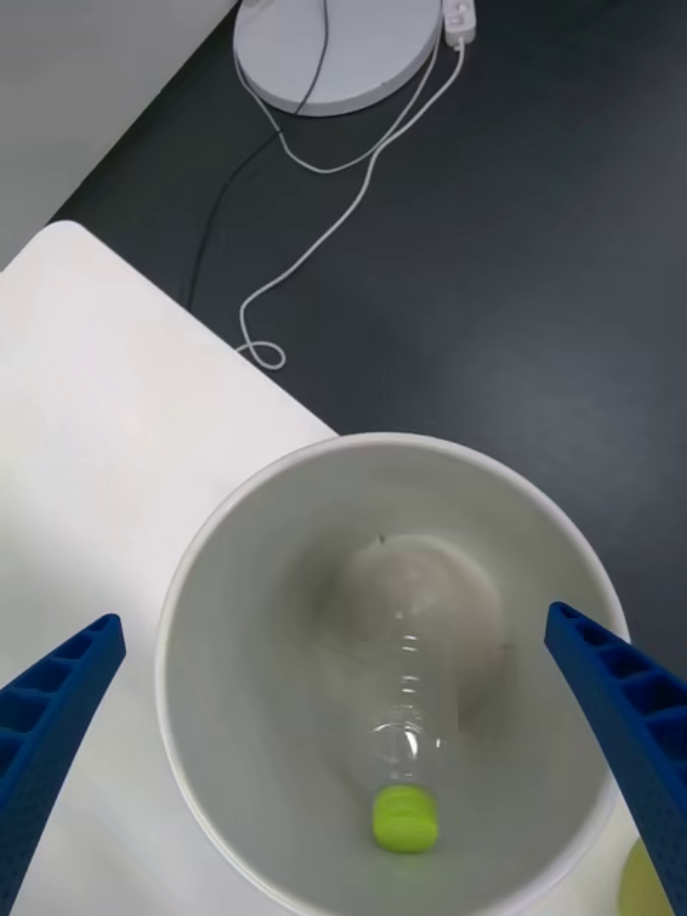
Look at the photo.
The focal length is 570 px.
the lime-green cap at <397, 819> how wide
Somewhere near 0.033 m.

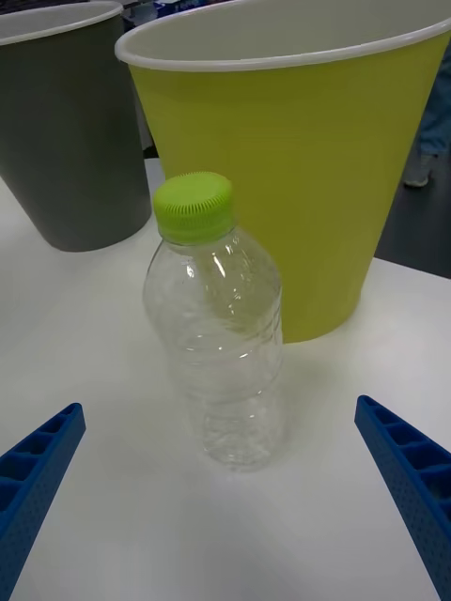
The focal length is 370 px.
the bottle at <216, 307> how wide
Somewhere near 0.058 m.

